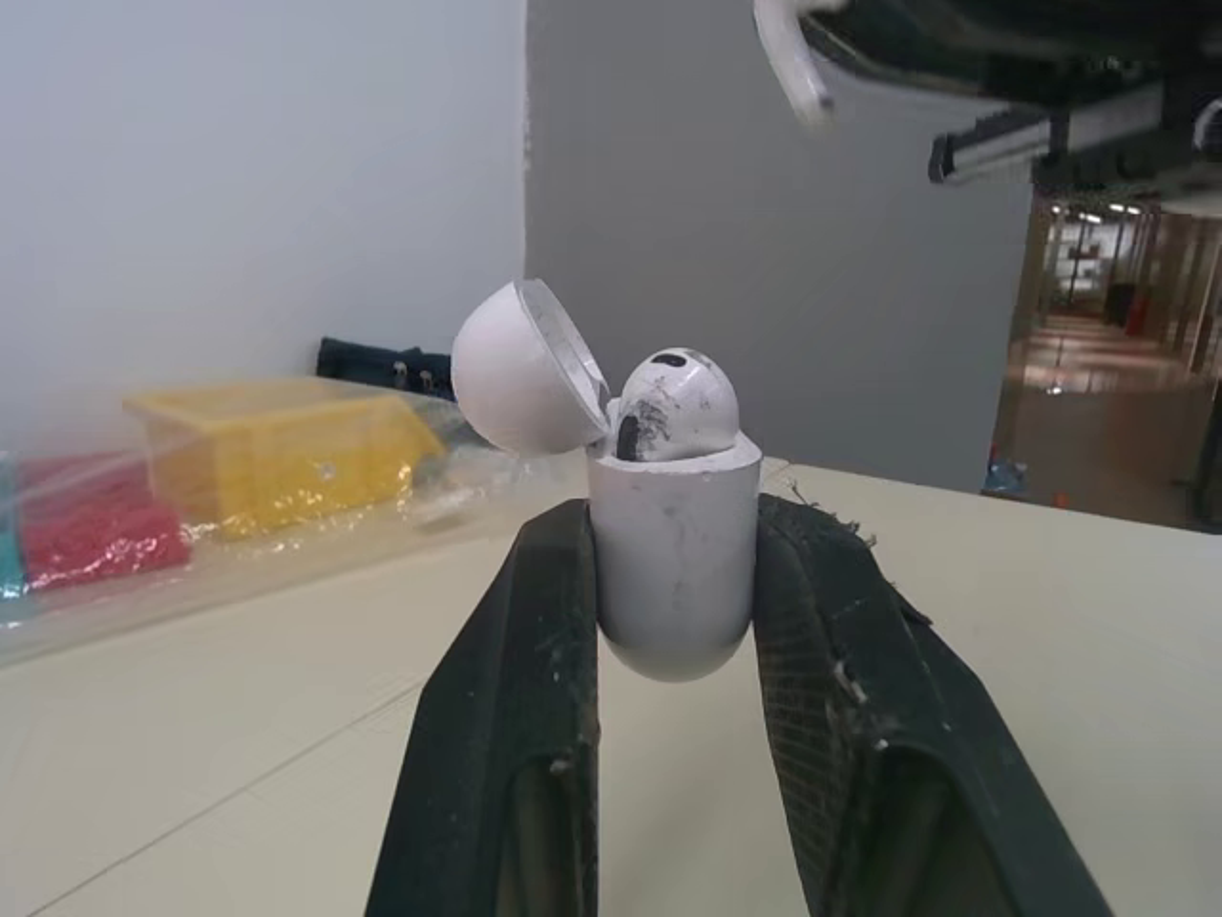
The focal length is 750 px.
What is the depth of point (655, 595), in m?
0.083
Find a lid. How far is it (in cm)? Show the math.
Pixel: (527, 377)
Endpoints: (486, 300), (562, 452)
Apparent size = √((562 − 486)² + (452 − 300)²) = 170 px
Actual size ≈ 1.9 cm
Distance = focal length × actual size ÷ apparent size = 750 × 1.9 ÷ 170 = 8.4 cm
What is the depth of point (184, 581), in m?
0.384
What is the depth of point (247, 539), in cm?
42.8
